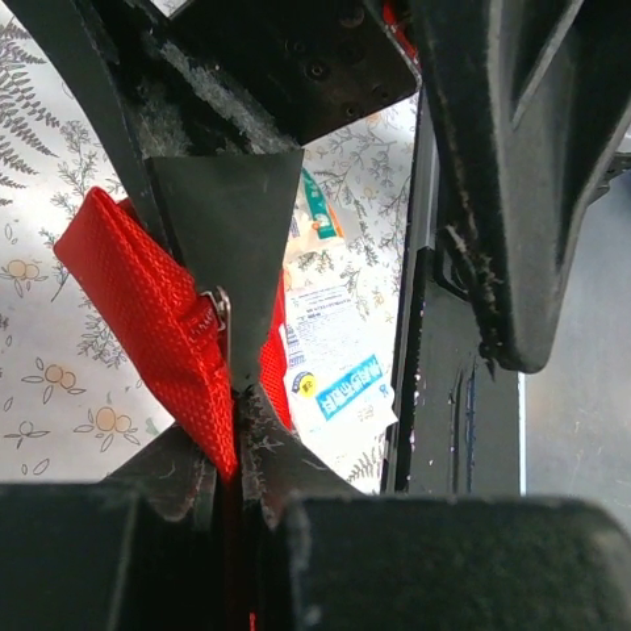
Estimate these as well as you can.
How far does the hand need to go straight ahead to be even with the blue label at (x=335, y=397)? 114 mm.
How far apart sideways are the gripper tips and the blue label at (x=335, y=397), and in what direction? 64 mm right.
